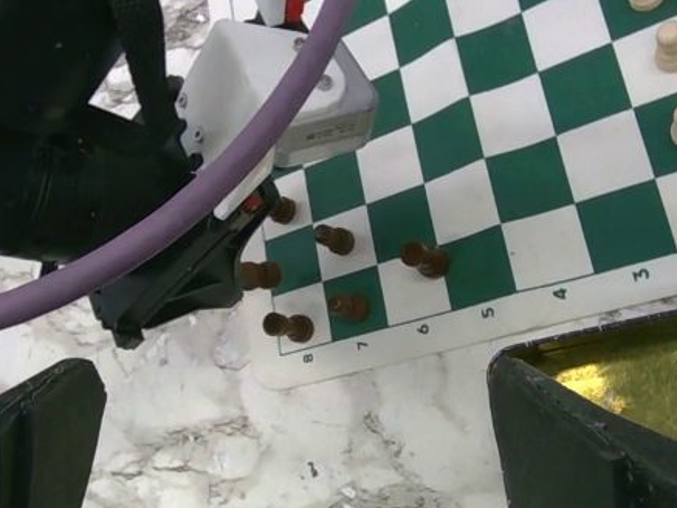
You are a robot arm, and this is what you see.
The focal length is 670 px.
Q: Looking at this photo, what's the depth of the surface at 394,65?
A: 0.403 metres
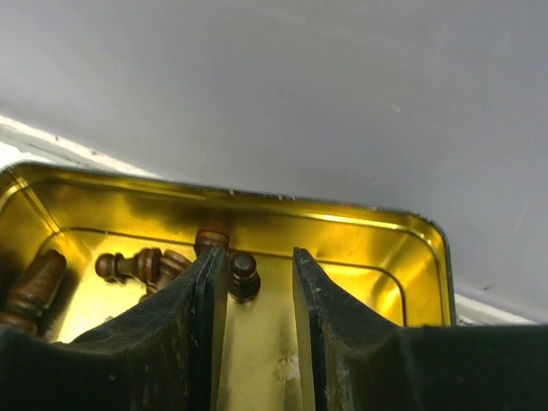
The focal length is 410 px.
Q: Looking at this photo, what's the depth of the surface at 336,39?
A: 0.124 metres
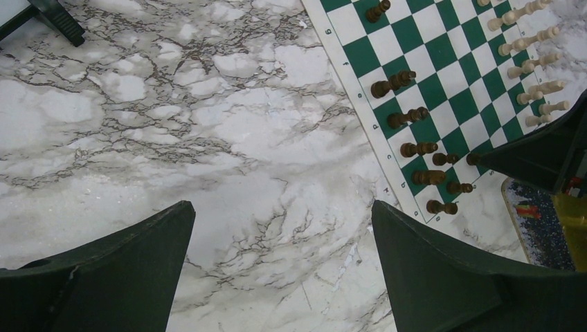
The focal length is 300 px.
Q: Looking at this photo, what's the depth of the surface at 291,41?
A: 0.294 metres
